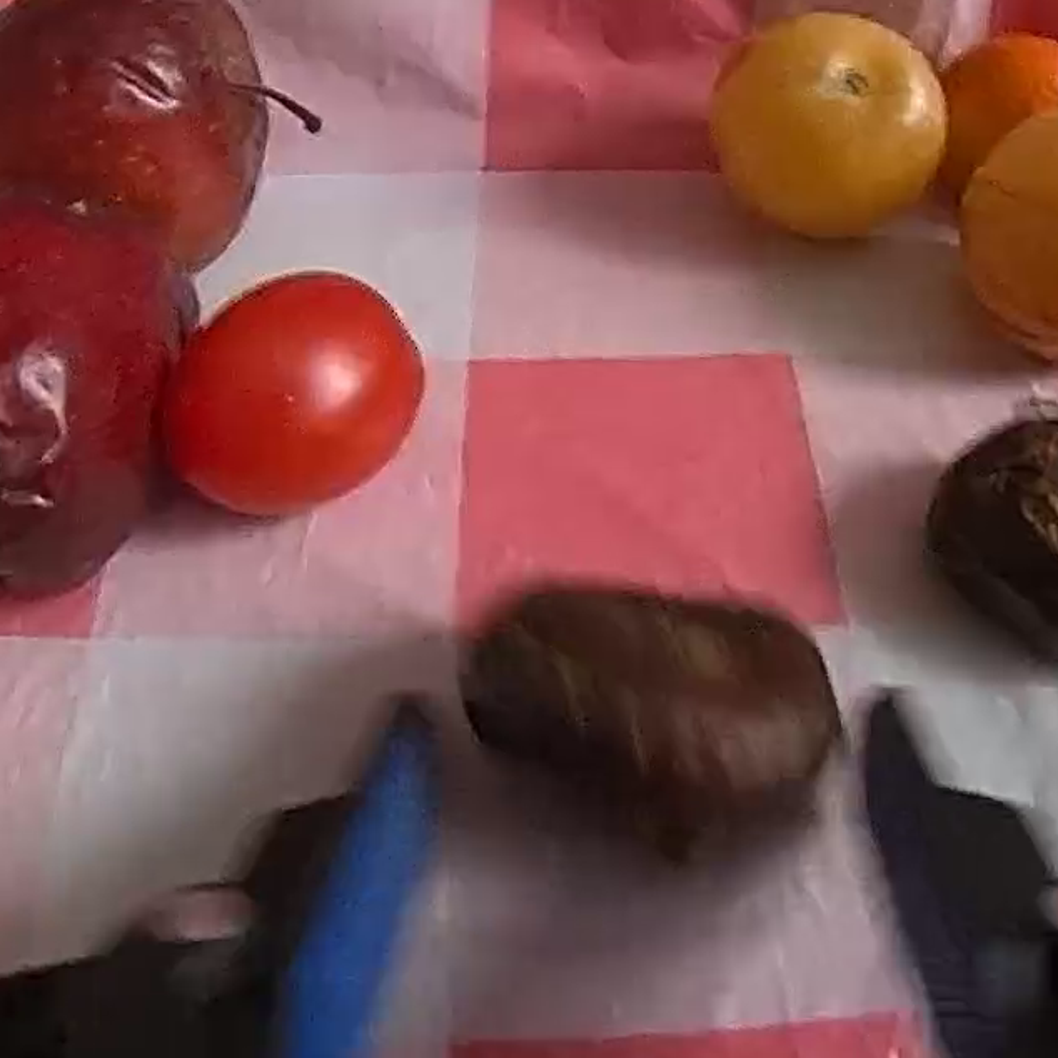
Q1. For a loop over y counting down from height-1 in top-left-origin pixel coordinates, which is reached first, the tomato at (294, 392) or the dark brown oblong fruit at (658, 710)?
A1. the dark brown oblong fruit

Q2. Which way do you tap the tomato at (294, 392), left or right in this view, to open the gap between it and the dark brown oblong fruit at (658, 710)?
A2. left

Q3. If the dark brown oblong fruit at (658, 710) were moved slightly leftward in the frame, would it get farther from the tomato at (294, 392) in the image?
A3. no

